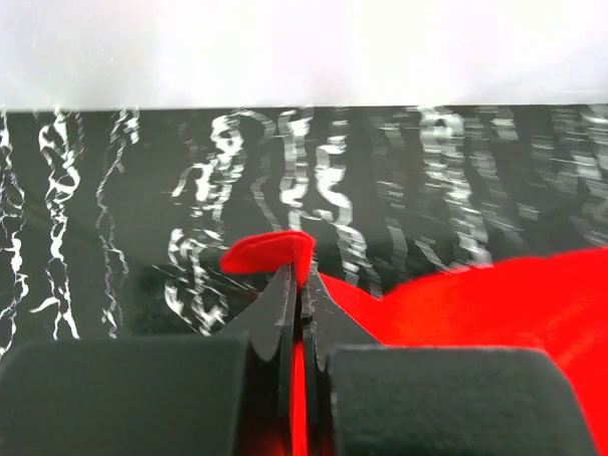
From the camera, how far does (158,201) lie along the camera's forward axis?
14.74 inches

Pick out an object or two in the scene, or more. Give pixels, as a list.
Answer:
- red hem [274,255]

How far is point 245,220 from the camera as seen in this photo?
382mm

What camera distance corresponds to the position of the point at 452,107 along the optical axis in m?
0.449

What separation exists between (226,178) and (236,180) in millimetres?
10

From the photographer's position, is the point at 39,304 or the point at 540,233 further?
the point at 540,233

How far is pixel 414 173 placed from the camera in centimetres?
42.1

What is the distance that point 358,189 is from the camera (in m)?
0.407

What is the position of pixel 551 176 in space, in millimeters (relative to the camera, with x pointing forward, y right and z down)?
(445, 285, -60)

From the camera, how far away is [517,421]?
0.030m

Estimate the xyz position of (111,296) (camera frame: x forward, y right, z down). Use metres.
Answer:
(0.348, -0.172, 0.061)

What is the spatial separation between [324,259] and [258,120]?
0.528 ft

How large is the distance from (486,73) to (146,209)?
0.365m

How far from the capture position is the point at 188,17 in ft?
0.937

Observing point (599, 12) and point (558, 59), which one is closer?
point (599, 12)

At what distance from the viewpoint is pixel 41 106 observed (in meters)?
0.376

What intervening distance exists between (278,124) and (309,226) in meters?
0.114
